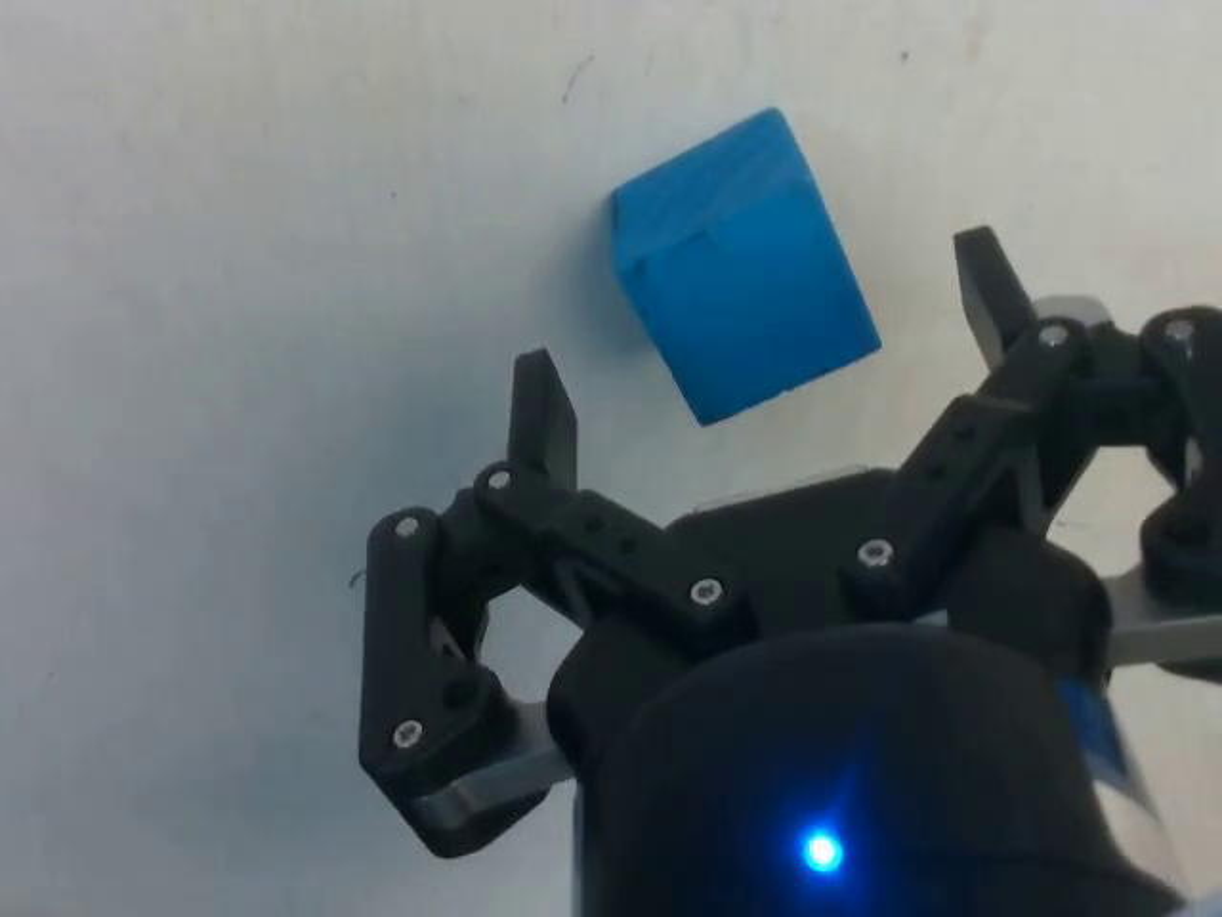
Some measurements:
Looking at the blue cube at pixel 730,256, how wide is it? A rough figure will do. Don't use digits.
five centimetres
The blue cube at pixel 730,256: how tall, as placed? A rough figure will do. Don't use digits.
six centimetres
